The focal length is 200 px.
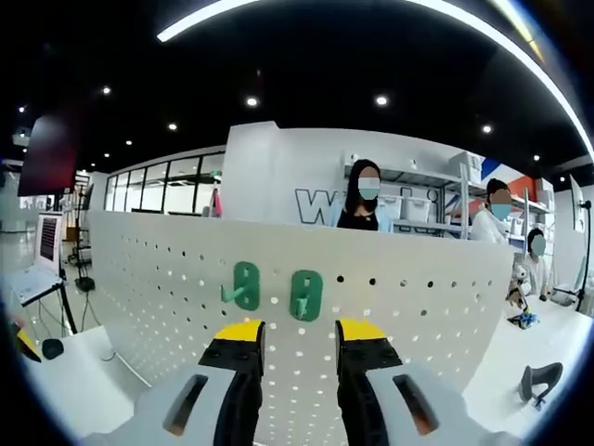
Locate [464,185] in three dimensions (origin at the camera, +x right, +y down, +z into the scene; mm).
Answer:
(1875, -511, 1614)

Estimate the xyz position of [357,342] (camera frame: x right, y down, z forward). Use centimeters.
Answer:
(2.8, 5.4, 8.1)

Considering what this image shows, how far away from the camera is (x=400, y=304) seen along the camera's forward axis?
13.8cm

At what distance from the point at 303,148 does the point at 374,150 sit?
1.00 meters

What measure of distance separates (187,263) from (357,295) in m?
0.17

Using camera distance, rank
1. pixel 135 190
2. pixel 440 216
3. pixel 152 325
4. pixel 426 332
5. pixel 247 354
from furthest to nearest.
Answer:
pixel 135 190, pixel 440 216, pixel 152 325, pixel 426 332, pixel 247 354

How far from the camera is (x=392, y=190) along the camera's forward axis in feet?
7.86

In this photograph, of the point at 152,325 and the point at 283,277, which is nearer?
the point at 283,277

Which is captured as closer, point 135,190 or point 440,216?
point 440,216

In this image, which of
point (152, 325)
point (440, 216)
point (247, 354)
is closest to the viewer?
point (247, 354)

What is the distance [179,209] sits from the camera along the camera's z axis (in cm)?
360.1

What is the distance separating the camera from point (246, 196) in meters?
2.56

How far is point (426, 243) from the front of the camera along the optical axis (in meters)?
0.13

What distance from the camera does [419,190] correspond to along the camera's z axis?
7.611ft

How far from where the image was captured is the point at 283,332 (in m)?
0.16

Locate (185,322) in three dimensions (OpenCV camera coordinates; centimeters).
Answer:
(-13.4, 10.8, 18.2)

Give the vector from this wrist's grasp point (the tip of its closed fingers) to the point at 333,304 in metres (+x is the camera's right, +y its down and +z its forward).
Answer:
(0.016, 0.004, 0.021)

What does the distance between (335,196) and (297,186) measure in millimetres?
527

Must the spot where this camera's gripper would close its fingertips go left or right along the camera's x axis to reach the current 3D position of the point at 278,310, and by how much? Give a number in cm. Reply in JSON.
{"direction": "left", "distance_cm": 2.9}

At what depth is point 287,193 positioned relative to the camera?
2626mm

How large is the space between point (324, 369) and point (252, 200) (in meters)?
2.54

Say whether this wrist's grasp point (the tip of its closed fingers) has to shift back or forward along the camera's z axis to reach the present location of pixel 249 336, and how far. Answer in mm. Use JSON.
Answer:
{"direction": "back", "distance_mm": 48}

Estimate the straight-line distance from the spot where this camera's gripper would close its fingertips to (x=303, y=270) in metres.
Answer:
0.04

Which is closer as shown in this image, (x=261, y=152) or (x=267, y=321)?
(x=267, y=321)

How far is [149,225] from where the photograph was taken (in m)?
0.19

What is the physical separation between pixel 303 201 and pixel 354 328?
254.1 centimetres

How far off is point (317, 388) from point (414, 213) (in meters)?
2.08
